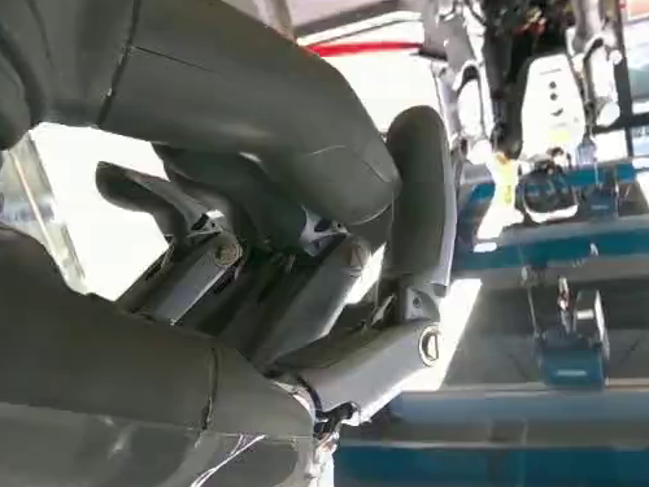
Operator: Point (489, 86) is how far from the camera?
Robot: Around 2.09 metres
Operator: what is distance between point (510, 149) and point (575, 408)
Robot: Around 1.26 metres
Operator: Determine whether point (510, 149) is positioned farther from the camera than point (55, 237). Reply YES or NO.
Robot: NO
Operator: Which would the camera see as farther away: point (462, 262) or point (575, 408)?
Robot: Point (462, 262)
